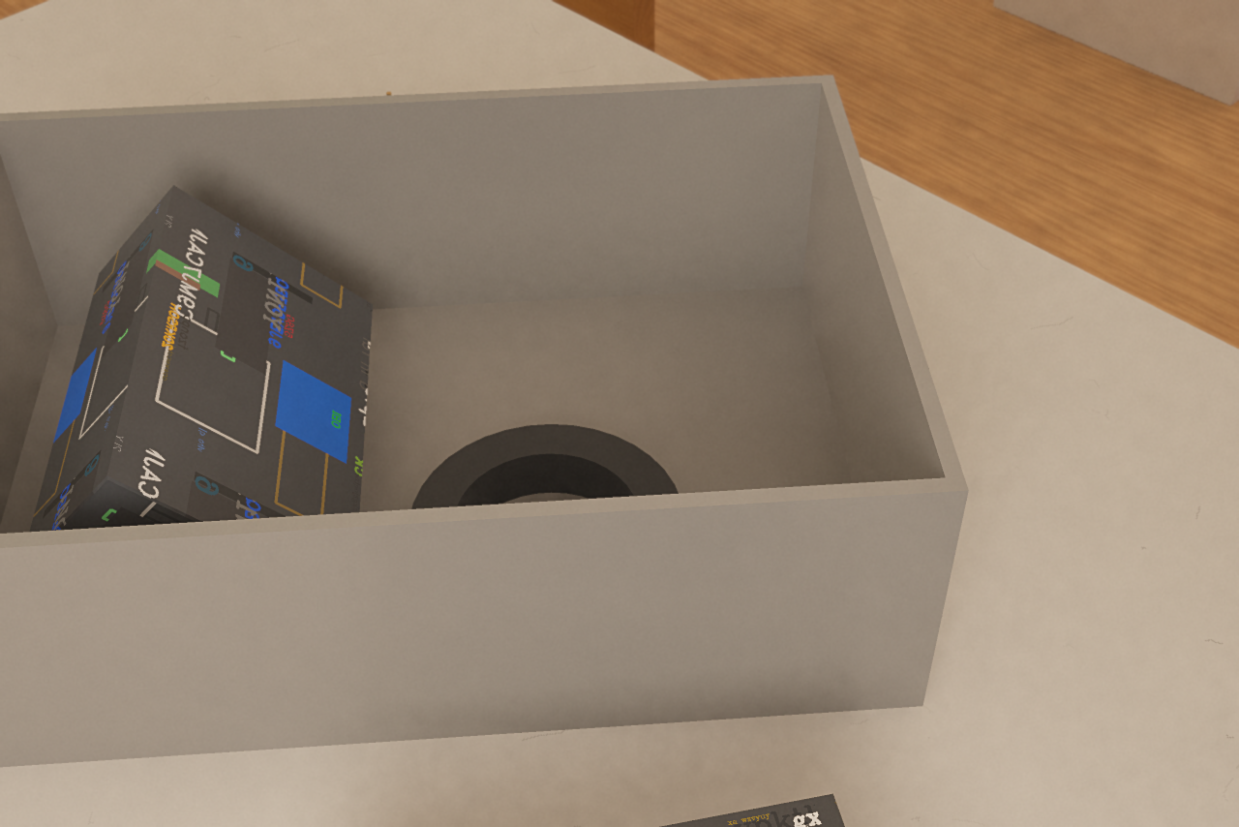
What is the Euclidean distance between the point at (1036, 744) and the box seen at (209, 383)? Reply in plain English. ~0.341m
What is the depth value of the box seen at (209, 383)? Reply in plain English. About 0.594m.
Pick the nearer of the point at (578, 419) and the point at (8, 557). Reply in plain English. The point at (8, 557), it seems.
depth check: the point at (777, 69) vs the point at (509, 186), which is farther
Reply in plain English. the point at (777, 69)
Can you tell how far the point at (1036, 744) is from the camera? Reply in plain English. Roughly 0.587m.
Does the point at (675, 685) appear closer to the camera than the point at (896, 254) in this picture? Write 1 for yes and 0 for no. 1
